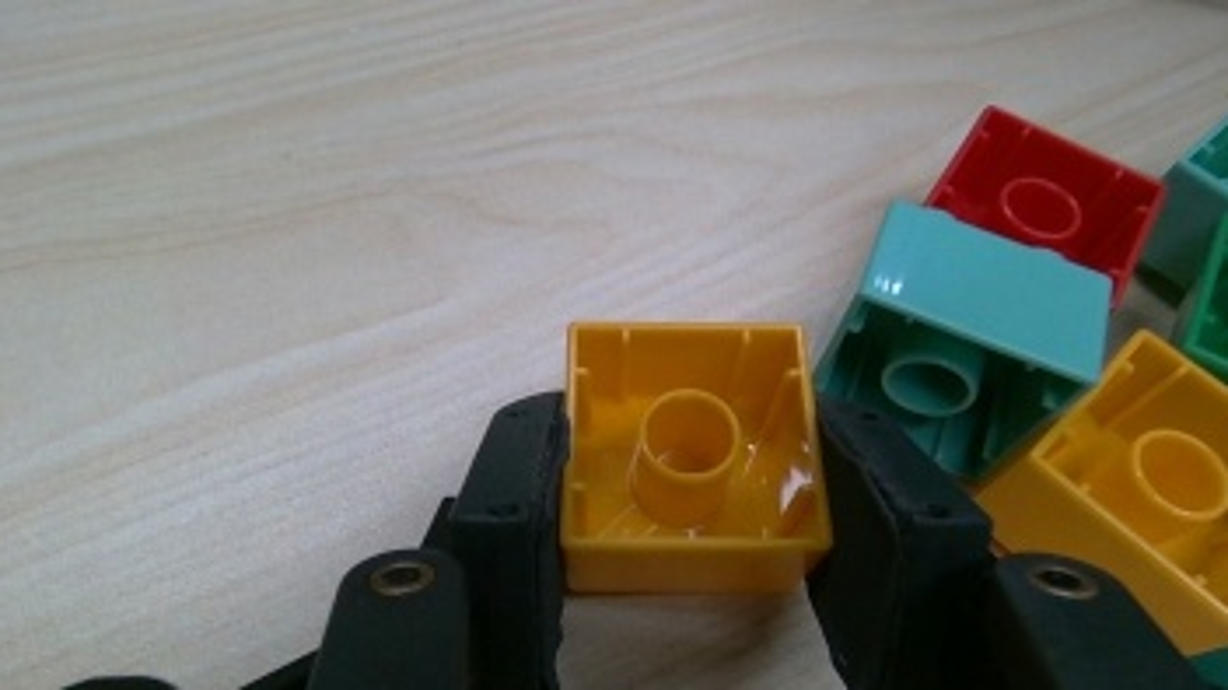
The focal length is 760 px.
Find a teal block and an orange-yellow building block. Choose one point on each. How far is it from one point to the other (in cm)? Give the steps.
Teal block: pixel (967, 345), depth ≈ 10.4 cm
Orange-yellow building block: pixel (1166, 488), depth ≈ 10.4 cm
Offset across the image ≈ 3.4 cm
Depth offset = 10.4 − 10.4 = 0.0 cm
Distance = √(offset across the image² + depth offset²) = √(3.4² + 0.0²) = 3.4 cm
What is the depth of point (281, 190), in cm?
14.2
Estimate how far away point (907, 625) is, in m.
0.074
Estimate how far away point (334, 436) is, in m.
0.119
